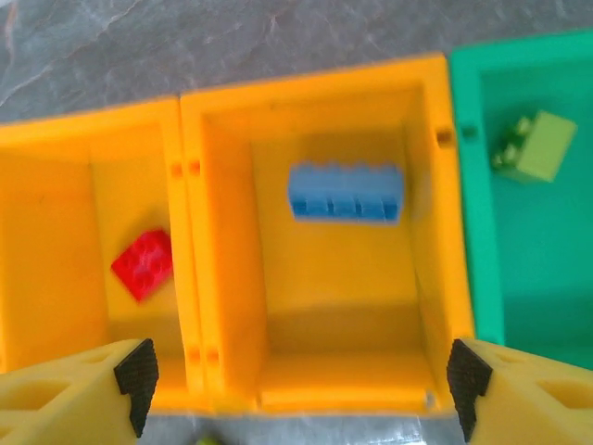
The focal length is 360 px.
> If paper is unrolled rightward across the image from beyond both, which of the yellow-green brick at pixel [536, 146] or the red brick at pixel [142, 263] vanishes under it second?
the yellow-green brick
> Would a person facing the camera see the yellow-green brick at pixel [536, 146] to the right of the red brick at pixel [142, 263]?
no
